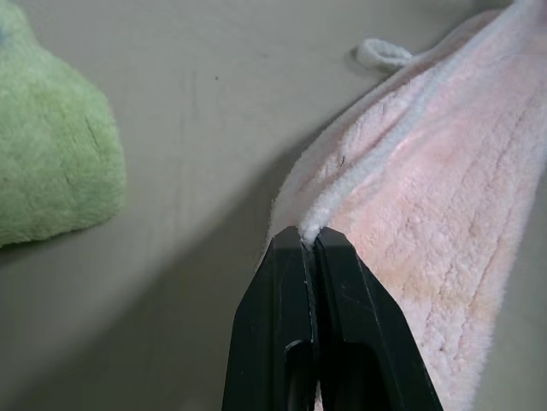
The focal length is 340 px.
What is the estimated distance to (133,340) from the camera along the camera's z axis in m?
0.109

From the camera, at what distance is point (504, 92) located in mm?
207

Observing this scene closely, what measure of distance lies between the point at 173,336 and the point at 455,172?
149 mm

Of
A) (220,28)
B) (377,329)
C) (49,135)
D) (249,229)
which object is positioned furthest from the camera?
(220,28)

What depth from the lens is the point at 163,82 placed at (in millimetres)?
179

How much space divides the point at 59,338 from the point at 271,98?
0.149m

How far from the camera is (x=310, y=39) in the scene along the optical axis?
23.3 centimetres

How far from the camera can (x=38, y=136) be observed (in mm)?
99

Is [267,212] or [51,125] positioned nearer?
[51,125]

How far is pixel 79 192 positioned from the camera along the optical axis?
0.111 metres

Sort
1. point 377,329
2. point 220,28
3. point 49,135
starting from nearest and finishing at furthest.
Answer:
point 377,329, point 49,135, point 220,28

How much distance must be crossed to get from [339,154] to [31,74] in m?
0.107

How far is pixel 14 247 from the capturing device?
116mm

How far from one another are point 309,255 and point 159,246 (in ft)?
0.229

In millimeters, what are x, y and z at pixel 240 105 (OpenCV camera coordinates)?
(-18, -55, 182)

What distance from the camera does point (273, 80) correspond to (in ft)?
0.656

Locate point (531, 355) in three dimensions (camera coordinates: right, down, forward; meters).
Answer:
(0.101, 0.058, 0.130)

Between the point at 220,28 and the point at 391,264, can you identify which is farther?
the point at 220,28

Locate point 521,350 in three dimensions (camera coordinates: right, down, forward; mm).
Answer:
(97, 56, 129)

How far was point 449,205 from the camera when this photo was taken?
15.3 centimetres

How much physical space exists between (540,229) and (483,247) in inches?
1.90

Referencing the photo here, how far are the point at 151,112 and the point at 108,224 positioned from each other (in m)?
0.065

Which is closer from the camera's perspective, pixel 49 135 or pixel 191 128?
pixel 49 135
